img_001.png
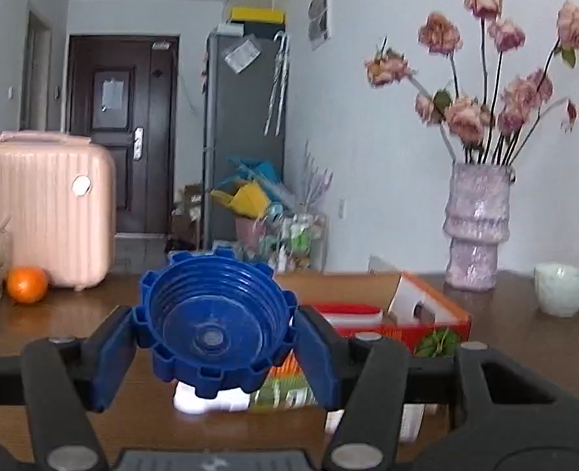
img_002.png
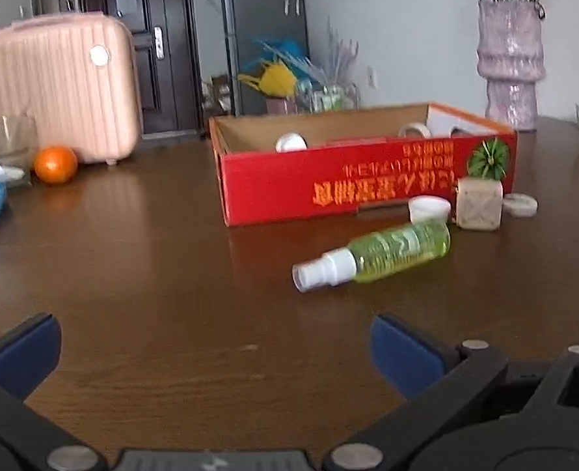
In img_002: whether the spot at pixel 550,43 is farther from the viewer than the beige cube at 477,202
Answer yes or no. yes
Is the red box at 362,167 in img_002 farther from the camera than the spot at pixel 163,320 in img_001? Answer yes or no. yes
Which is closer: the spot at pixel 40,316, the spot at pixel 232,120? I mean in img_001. spot at pixel 40,316
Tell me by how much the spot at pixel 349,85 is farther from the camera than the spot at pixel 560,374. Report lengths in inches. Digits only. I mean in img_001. 65.7
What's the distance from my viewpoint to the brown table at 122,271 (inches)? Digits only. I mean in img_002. 15.1
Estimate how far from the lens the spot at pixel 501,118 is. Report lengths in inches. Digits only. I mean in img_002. 32.7
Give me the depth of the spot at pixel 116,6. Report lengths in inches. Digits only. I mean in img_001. 175.7
